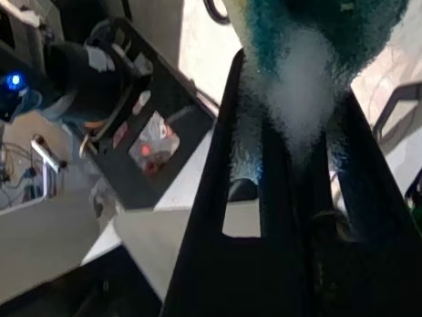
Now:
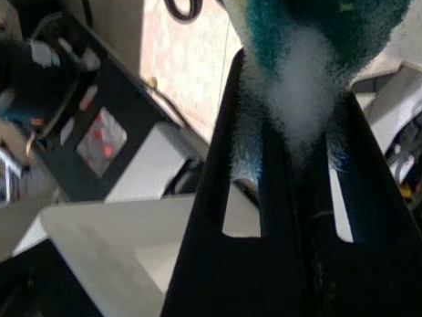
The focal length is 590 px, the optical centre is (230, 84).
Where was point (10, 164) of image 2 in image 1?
[47, 160]
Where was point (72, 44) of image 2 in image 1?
[126, 49]
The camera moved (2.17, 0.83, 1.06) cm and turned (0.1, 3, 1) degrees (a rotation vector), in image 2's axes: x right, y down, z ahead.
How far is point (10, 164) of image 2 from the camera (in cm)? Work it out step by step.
Match in image 1: (47, 160)
Lens distortion: small
With the camera's turn undone = (47, 160) rotated by (-0.1, -3, -1) degrees = (14, 166)
Disparity in x = 14 - 10 = 4 px, too small to triangulate
Depth ≈ 302.8 cm
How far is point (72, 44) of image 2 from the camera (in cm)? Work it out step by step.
Match in image 1: (126, 49)
Lens distortion: small
With the camera's turn undone = (126, 49) rotated by (-0.1, -3, -1) degrees = (93, 52)
Disparity in x = 93 - 72 = 21 px
Pixels from centre = 93 - 230 = -137 px
Depth = (focal length · move right - pixels from centre · move ahead) / disparity = (590 · 2.17 - (-137) · 1.06) / 21 = (1280.3 - (-145.22)) / 21 = 1425.52 / 21 = 67.9 cm
